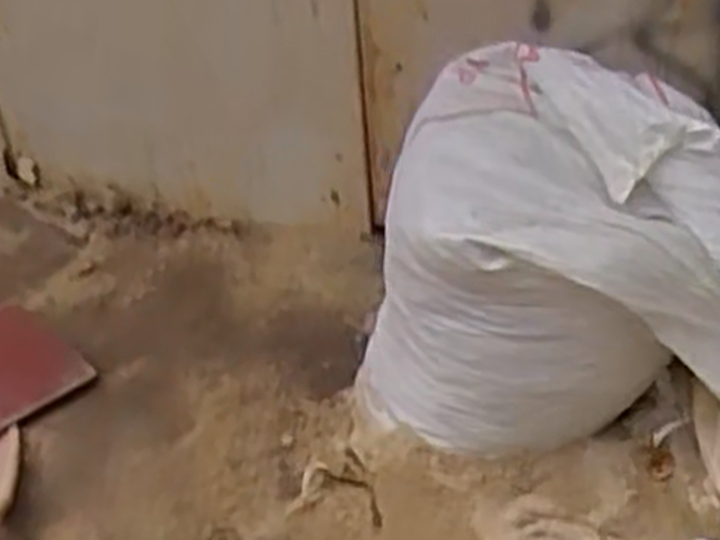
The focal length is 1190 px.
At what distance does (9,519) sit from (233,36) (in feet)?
1.949

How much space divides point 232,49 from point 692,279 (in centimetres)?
65.9

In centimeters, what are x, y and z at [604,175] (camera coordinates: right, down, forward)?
(22.9, -8.9, 109.6)

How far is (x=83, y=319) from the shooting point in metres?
1.576

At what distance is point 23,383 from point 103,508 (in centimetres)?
20.7

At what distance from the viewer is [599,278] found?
105.2 centimetres

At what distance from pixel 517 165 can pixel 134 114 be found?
0.631 meters

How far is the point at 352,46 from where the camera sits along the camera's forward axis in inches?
56.23

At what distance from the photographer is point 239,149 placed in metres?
1.574

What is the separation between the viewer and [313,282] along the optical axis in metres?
1.546

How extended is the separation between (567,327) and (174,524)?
0.516 meters

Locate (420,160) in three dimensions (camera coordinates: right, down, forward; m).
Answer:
(0.060, -0.105, 1.156)

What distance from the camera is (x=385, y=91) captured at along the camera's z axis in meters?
1.467

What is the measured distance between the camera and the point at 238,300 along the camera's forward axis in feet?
5.199

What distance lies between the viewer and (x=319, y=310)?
1540 mm

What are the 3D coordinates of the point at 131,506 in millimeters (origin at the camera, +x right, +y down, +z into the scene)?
(-242, 258, 1366)

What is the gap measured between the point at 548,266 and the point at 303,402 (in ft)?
1.548

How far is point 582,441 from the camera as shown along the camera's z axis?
122.8cm
